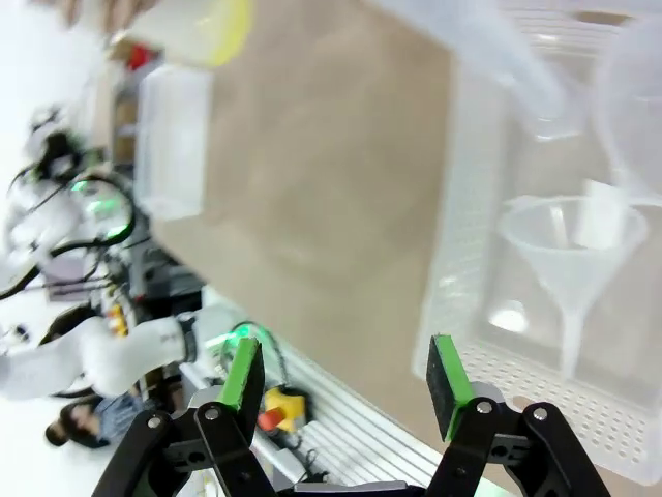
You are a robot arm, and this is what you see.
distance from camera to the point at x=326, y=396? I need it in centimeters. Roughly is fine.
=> The point at x=326, y=396 sits about 70 centimeters away.
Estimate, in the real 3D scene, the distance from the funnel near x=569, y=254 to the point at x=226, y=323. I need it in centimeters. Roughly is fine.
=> The distance is about 80 centimeters.
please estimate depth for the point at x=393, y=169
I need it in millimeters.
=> 366 millimeters.
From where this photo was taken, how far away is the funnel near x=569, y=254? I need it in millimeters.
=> Roughly 254 millimeters.
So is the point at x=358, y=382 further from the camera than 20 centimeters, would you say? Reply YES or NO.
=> YES
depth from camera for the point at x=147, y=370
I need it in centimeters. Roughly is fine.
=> The camera is 75 centimeters from the point at x=147, y=370.
